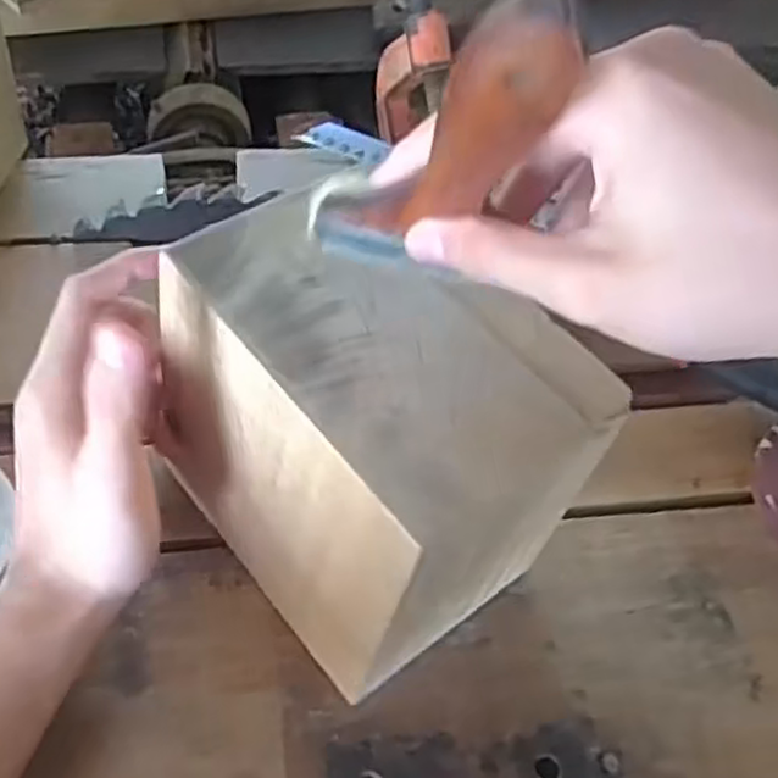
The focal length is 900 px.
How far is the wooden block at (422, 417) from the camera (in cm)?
36.4
